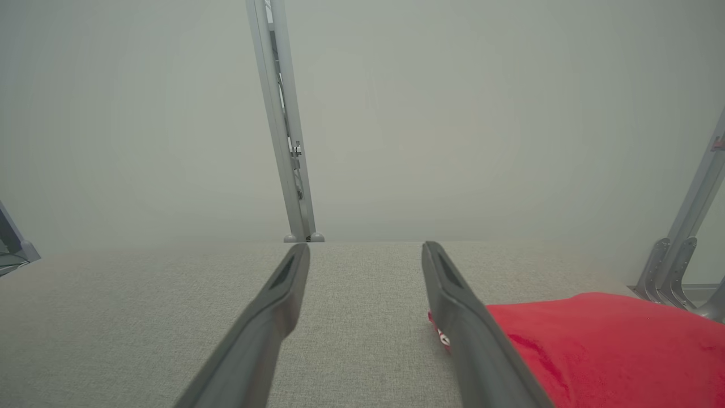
Q: depth from camera for the surface at (401, 58)
Answer in a sentence.
A: By my estimate, the surface at (401, 58) is 597 millimeters from the camera.
Q: The surface at (401, 58) to the surface at (154, 327), how far? Reply in plain English.
A: Straight-line distance, the surface at (401, 58) to the surface at (154, 327): 642 millimeters.
Q: How long would a straight line from the surface at (405, 92) to the surface at (183, 379) be? Answer in a sentence.
A: The estimated distance from the surface at (183, 379) to the surface at (405, 92) is 636 millimeters.
Q: quick check: the surface at (405, 92) or the surface at (154, 327) closer to cam? Answer in a sentence.
A: The nearer to the camera, of the surface at (405, 92) and the surface at (154, 327), is the surface at (154, 327).
Q: Distance between the surface at (272, 307) and the surface at (169, 162) please
Answer in a sentence.
A: As the crow flies, the surface at (272, 307) to the surface at (169, 162) is 848 millimeters.
